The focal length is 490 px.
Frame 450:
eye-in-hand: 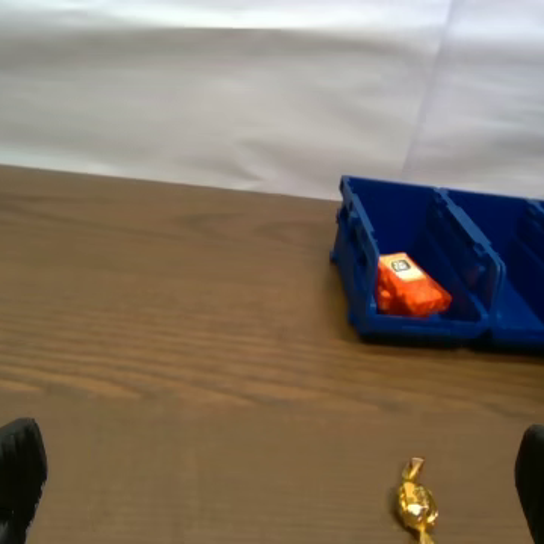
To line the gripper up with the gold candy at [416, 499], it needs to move 72 mm to the right.
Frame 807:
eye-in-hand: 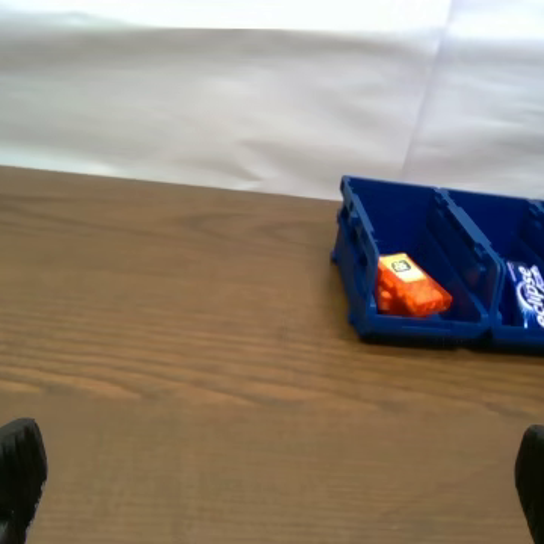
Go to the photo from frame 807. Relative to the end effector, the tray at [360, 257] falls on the right.
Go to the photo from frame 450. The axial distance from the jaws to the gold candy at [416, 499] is 118 mm.
